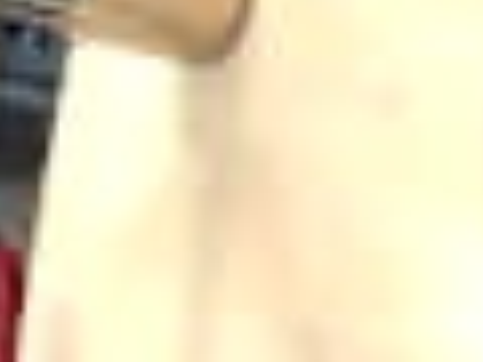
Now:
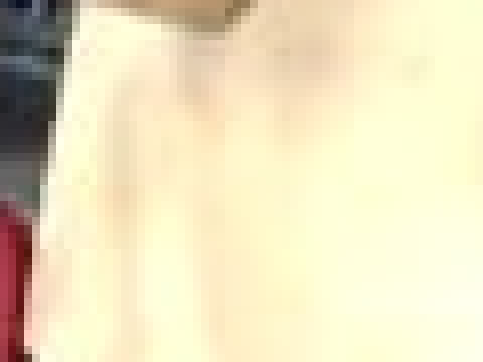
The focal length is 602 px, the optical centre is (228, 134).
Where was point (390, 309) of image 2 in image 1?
[386, 342]
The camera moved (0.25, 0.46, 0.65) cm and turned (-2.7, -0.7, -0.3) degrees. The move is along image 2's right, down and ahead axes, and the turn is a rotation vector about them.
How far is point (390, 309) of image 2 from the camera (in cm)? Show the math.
In image 1: (386, 342)
Lens distortion: too large to triangulate
Depth by eye ≈ 26.8 cm
